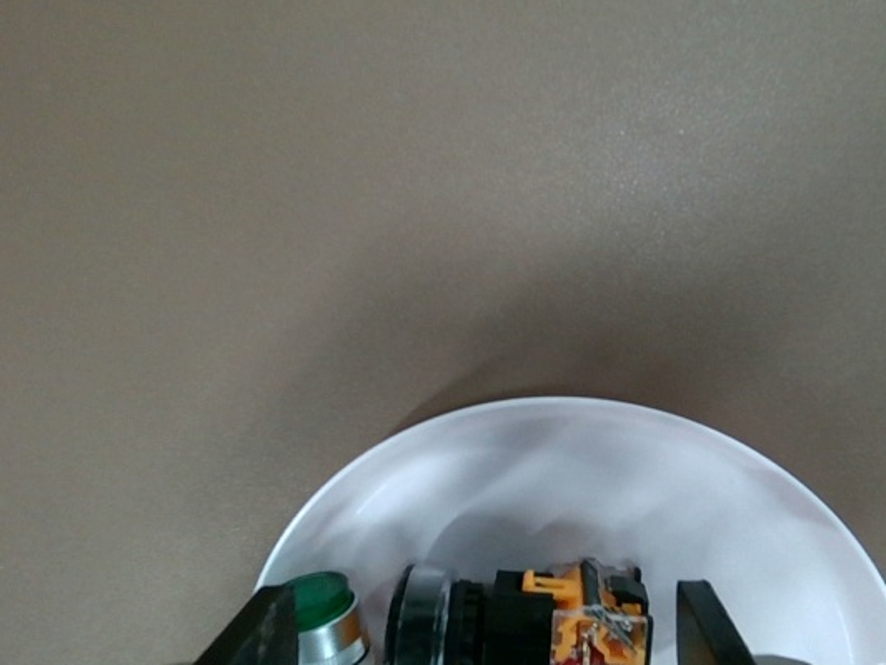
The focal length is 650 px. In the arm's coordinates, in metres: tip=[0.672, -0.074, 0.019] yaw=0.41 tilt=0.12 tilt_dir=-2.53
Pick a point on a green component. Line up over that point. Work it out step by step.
Green component: at (317, 619)
Spot straight below the gripper: (493, 572)
Gap right in the picture ≈ -0.046 m
Gap up in the picture ≈ -0.008 m
Picture right, in the arm's axes = (cos(yaw), sin(yaw)) = (cos(0.41), sin(0.41)) = (0.917, 0.399)
Picture up, in the arm's axes = (-sin(yaw), cos(yaw)) = (-0.399, 0.917)
Move = gap right × picture right + gap up × picture up = -0.046 × (0.917, 0.399) + (-0.008) × (-0.399, 0.917) = (-0.039, -0.026) m
Goal = tip + move = (0.672, -0.074) + (-0.039, -0.026) = (0.633, -0.100) m
Distance to move = √((-0.039)² + (-0.026)²) = 0.047 m
Lined up before the move (within 0.02 m)? 0.047 ≥ 0.02, so no
